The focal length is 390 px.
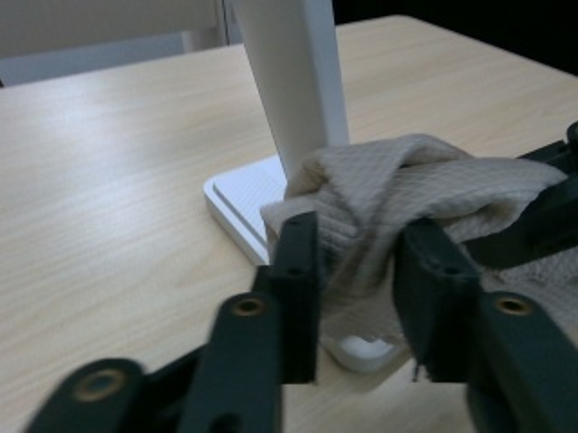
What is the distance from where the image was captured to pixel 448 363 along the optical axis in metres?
0.068

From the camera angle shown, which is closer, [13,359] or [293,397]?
[293,397]

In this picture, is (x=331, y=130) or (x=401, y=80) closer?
(x=331, y=130)

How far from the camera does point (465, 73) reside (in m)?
0.462

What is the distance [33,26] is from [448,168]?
1662 mm

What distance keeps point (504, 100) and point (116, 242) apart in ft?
1.314

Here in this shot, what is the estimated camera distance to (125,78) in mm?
457

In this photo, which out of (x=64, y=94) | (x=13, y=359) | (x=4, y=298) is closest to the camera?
(x=13, y=359)

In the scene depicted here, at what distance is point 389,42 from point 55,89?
16.50 inches

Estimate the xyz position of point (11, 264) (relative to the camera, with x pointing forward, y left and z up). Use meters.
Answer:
(0.251, 0.166, -0.029)

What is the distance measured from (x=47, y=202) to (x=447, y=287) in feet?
0.993

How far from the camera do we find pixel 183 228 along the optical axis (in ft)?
0.884

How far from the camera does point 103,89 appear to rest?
0.436 meters

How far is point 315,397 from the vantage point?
0.181m

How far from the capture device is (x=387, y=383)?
0.184 metres

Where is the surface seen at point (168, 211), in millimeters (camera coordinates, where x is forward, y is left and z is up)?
(282, 83, 3)

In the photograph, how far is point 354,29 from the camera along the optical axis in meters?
0.591

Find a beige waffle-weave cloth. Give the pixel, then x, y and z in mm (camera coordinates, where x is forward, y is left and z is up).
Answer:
(412,208), at (89, -29, 2)
